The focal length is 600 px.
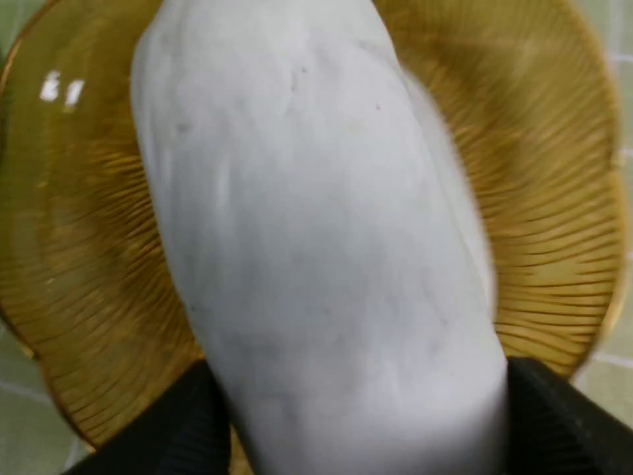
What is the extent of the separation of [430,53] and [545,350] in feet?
0.42

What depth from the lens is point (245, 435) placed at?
97 millimetres

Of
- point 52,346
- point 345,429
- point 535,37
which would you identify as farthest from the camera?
point 52,346

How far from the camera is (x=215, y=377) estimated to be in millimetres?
105

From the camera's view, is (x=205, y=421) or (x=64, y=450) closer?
(x=205, y=421)

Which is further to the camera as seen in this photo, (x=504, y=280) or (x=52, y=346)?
(x=52, y=346)

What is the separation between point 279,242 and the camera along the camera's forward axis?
90 millimetres

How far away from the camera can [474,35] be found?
228 millimetres

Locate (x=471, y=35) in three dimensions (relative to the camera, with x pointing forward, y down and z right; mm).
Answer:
(229, -77, 60)

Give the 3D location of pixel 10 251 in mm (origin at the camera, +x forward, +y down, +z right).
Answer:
(253, 6, -125)

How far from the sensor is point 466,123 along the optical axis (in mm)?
237

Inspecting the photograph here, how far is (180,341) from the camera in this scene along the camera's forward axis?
252 millimetres

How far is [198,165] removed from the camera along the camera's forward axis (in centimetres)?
9.5

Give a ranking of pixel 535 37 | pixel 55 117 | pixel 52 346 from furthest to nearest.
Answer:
pixel 55 117 → pixel 52 346 → pixel 535 37

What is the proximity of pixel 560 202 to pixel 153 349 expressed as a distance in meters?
0.17

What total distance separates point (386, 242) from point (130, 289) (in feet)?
0.64

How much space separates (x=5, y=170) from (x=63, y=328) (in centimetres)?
7.1

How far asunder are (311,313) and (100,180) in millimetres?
209

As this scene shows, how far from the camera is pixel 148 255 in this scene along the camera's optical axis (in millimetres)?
265

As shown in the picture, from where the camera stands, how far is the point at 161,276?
26.2cm

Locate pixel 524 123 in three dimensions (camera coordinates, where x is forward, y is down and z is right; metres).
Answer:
(0.219, -0.042, 0.077)

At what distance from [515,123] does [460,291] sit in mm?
144

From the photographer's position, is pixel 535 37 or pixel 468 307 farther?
pixel 535 37
